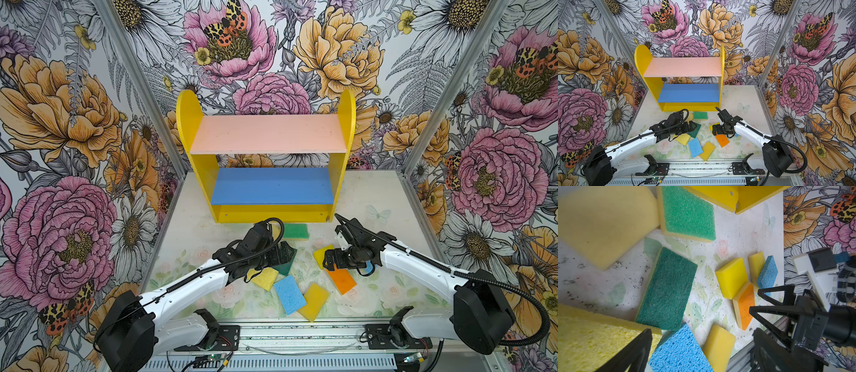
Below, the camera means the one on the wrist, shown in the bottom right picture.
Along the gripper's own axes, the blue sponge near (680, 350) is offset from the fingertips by four centimetres left, ten centimetres down and five centimetres forward.
